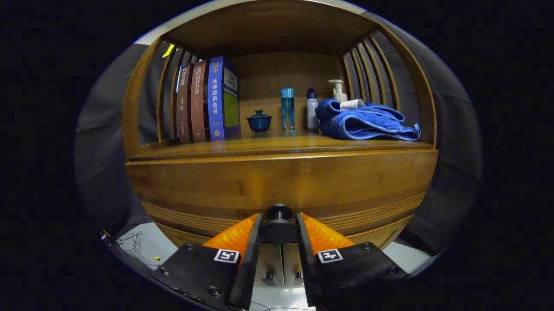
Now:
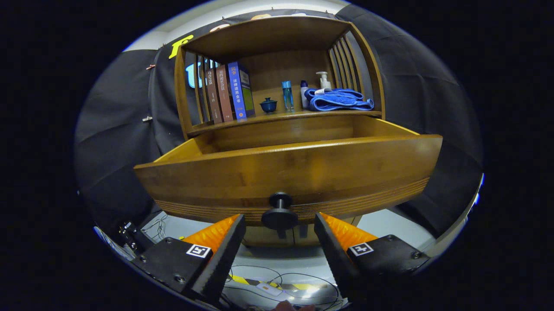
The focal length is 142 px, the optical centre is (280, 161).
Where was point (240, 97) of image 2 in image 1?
[218, 106]
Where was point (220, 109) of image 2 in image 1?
[189, 123]
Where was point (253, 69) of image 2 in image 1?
[246, 71]
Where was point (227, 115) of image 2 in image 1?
[198, 133]
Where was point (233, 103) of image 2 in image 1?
[207, 115]
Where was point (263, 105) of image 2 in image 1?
[251, 120]
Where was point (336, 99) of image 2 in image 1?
[376, 119]
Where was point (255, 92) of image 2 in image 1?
[243, 101]
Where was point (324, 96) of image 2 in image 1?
[358, 113]
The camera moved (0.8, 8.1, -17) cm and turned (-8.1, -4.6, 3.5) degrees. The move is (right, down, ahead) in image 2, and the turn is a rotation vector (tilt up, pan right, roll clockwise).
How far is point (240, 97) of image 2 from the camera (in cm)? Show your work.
Same point in image 1: (218, 106)
Lens distortion: too large to triangulate
Estimated depth ~ 45.3 cm
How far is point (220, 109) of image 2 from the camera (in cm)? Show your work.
Same point in image 1: (189, 123)
Lens distortion: too large to triangulate
Estimated depth ~ 46.7 cm
